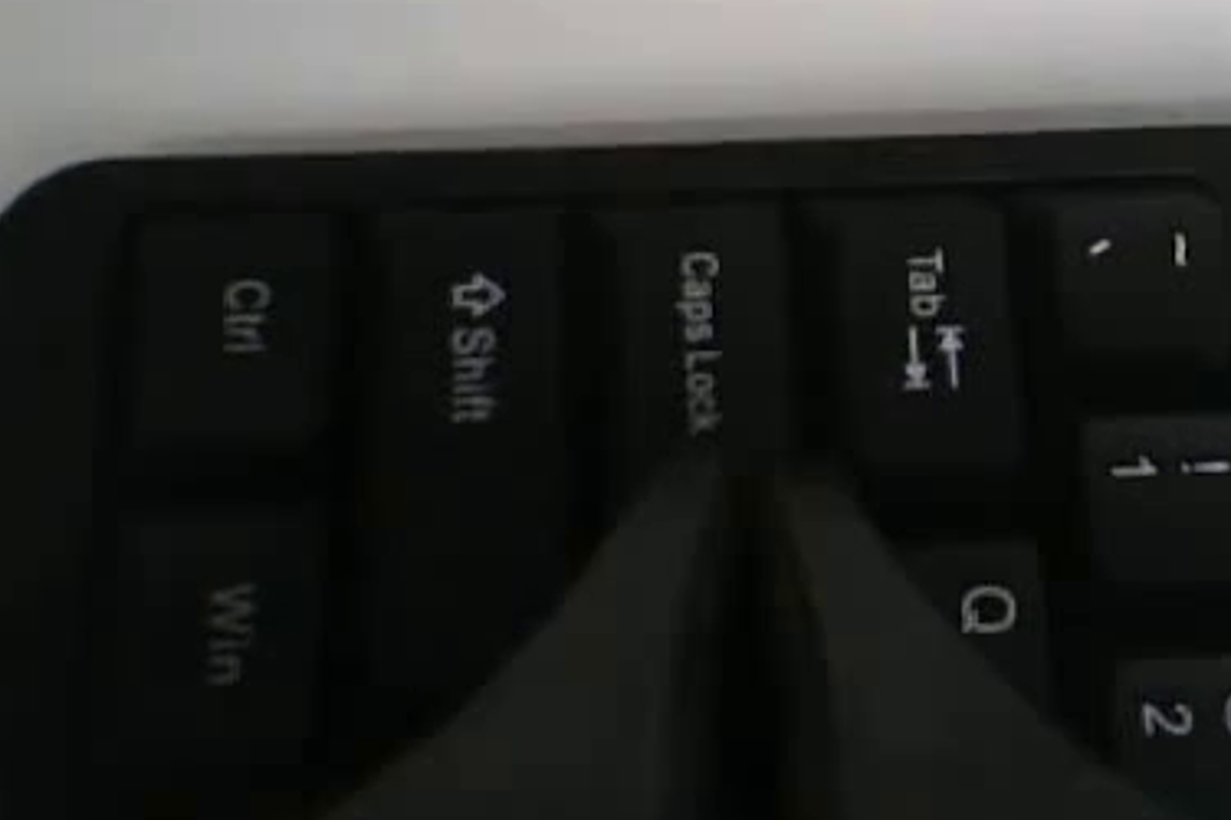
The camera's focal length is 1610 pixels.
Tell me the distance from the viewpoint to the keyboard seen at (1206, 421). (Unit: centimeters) 13.4 cm.
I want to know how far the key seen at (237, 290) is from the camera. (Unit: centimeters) 13.4 cm.
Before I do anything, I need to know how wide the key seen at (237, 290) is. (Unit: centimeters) 1.6 cm.
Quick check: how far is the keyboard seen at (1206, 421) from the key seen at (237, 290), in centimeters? 8.0 cm.
